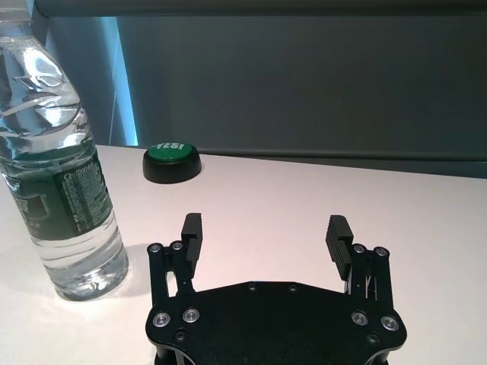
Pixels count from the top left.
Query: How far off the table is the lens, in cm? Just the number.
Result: 21.4
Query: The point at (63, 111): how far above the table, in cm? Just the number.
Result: 15.7
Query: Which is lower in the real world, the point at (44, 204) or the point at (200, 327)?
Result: point at (44, 204)
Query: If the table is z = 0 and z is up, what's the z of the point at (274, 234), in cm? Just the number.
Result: 0.0
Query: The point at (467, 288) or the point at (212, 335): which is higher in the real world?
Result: point at (212, 335)
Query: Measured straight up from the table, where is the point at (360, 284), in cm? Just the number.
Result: 11.5
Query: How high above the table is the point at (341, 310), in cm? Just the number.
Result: 12.3
